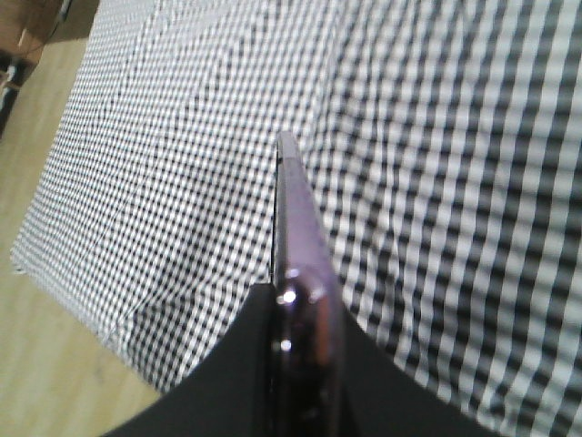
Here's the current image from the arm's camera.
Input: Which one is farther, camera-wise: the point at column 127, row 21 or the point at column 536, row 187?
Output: point at column 127, row 21
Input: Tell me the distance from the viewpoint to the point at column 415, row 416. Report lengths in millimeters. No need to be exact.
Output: 63
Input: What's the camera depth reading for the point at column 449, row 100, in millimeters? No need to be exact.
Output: 400
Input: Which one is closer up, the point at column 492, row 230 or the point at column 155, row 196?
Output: point at column 492, row 230
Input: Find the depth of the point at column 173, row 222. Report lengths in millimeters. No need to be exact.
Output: 776
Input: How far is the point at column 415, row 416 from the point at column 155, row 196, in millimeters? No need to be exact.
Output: 825
